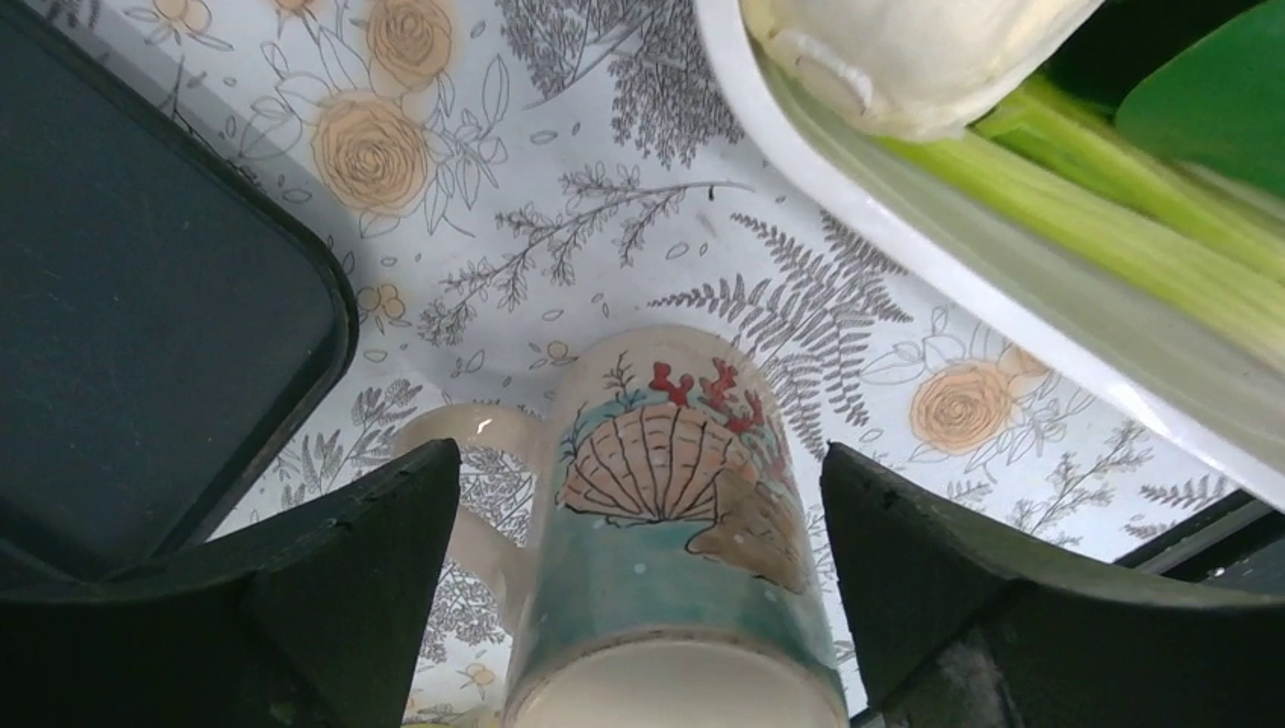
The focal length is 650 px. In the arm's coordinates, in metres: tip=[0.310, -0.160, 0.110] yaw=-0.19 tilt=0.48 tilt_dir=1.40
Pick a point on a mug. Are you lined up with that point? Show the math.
Mug: pixel (658, 590)
Spot straight below the gripper: (642, 323)
Error right in the picture ~ 0.005 m
Error up in the picture ~ -0.015 m
Picture right, in the arm's axes = (cos(yaw), sin(yaw)) = (cos(-0.19), sin(-0.19)) = (0.982, -0.189)
Picture up, in the arm's axes = (-sin(yaw), cos(yaw)) = (0.189, 0.982)
Move = error right * picture right + error up * picture up = 0.005 * (0.982, -0.189) + (-0.015) * (0.189, 0.982) = (0.002, -0.016) m
Goal = tip + move = (0.310, -0.160) + (0.002, -0.016) = (0.312, -0.176) m
Length of the move = sqrt(0.002**2 + (-0.016)**2) = 0.016 m
Lined up (within 0.02 m)? 0.016 < 0.02, so yes
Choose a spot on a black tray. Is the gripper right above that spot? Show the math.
Black tray: pixel (181, 310)
Spot straight below the gripper: (642, 323)
Error right in the picture ~ -0.173 m
Error up in the picture ~ 0.002 m
Picture right, in the arm's axes = (cos(yaw), sin(yaw)) = (cos(-0.19), sin(-0.19)) = (0.982, -0.189)
Picture up, in the arm's axes = (-sin(yaw), cos(yaw)) = (0.189, 0.982)
Move = error right * picture right + error up * picture up = -0.173 * (0.982, -0.189) + 0.002 * (0.189, 0.982) = (-0.170, 0.035) m
Goal = tip + move = (0.310, -0.160) + (-0.170, 0.035) = (0.140, -0.125) m
Length of the move = sqrt((-0.170)**2 + 0.035**2) = 0.174 m
Lined up (within 0.02 m)? 0.174 >= 0.02, so no
